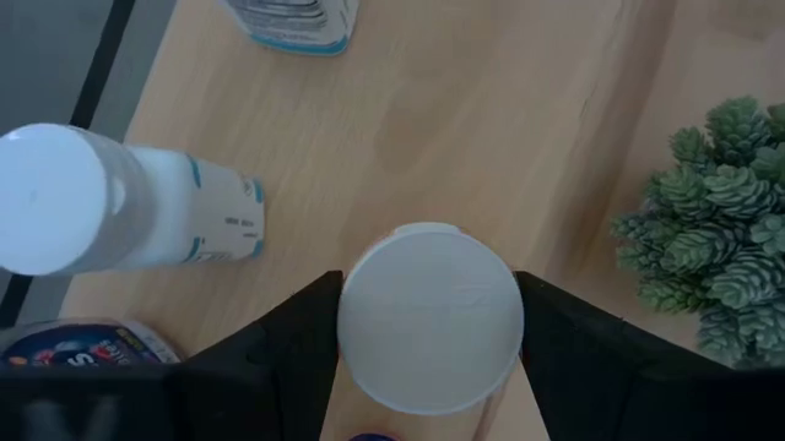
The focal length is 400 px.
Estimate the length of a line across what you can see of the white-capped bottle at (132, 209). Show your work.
Physical size: about 3.4 cm
Opposite edges: (132, 146), (132, 267)
Size in pixels = 267 - 146 = 121 px
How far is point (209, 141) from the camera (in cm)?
17.9
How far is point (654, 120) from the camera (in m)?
0.302
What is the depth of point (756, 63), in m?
0.297
